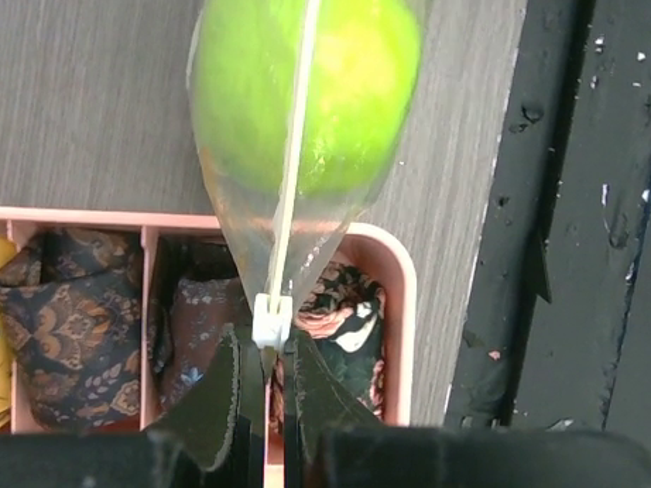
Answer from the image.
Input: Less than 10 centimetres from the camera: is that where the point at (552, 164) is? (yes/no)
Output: no
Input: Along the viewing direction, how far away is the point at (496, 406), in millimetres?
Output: Around 362 millimetres.
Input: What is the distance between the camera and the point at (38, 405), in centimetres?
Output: That's 23.3 centimetres.
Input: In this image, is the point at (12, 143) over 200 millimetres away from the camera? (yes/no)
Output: yes
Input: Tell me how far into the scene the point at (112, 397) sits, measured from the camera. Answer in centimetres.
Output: I'd estimate 24.1 centimetres.
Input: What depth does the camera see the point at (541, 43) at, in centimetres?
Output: Its depth is about 36.5 centimetres.
